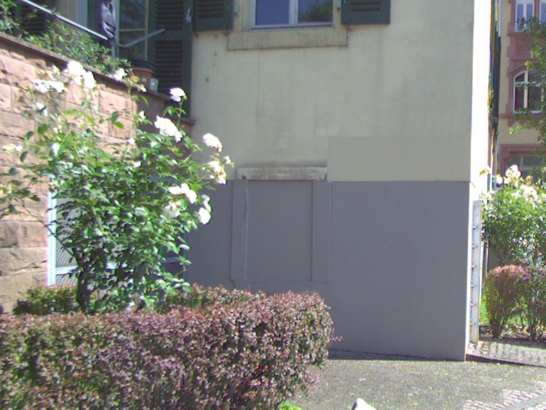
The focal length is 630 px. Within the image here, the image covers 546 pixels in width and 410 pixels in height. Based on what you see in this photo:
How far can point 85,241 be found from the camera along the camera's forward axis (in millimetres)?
3428

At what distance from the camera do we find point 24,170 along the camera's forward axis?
419cm

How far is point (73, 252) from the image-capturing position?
3549 mm

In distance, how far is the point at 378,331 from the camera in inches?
246

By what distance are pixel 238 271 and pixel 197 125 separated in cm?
158

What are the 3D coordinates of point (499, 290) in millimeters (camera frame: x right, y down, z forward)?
(2581, 934, 6911)

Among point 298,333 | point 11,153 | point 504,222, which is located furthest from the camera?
point 504,222

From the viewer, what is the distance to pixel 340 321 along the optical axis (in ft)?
21.1

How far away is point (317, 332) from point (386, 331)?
2.38 ft

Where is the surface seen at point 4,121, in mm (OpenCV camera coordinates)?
(-1735, -518, 4446)

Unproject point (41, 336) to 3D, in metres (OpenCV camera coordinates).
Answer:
(-1.60, 0.90, 4.67)

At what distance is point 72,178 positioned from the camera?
3.49m

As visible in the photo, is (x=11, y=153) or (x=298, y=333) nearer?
(x=11, y=153)

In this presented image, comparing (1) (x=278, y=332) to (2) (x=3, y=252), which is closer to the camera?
(2) (x=3, y=252)

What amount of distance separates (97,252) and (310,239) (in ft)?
11.0

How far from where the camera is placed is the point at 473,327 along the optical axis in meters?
6.53

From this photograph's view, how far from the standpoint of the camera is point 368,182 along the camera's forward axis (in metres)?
6.37

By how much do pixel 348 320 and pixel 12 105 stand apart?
11.6 ft

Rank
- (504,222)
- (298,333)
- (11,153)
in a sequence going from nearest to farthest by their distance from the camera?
(11,153) → (298,333) → (504,222)

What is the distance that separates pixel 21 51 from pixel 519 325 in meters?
5.60

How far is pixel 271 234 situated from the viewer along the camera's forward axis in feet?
22.1

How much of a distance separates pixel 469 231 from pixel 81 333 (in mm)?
3590

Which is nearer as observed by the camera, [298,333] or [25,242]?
[25,242]
